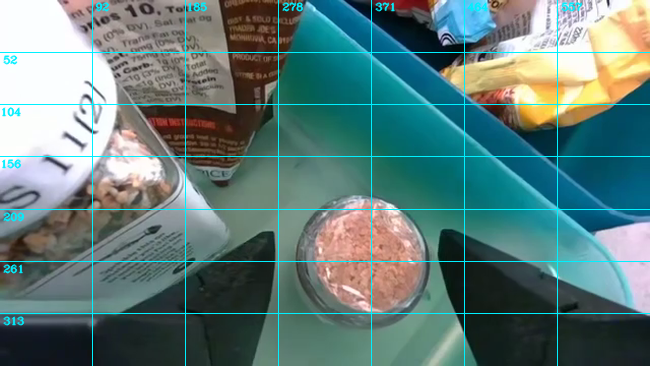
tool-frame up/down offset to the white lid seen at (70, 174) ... 4.0 cm up
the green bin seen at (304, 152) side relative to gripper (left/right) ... left
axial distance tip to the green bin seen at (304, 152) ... 5.9 cm
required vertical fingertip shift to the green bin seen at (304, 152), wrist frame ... 1.6 cm up
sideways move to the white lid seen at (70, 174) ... 5.0 cm to the left
